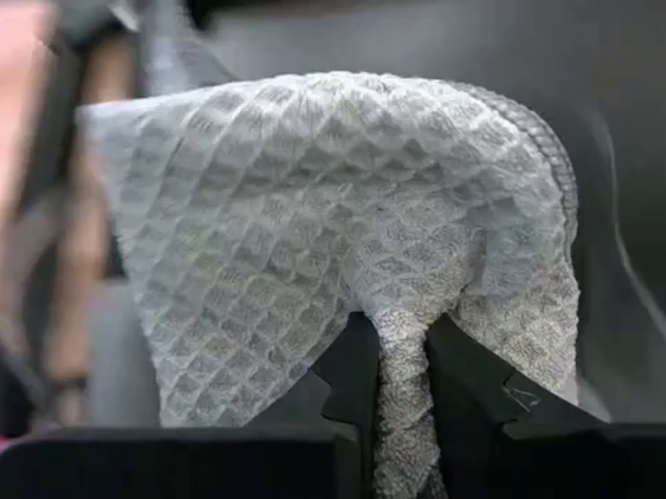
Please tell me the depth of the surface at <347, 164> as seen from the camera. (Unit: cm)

roughly 10.0 cm

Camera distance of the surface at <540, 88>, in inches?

roughly 10.1 in

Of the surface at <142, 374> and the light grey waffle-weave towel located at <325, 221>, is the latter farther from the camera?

no

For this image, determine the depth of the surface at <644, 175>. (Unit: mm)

roughly 227 mm

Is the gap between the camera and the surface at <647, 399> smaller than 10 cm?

no

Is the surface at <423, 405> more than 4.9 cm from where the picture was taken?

yes

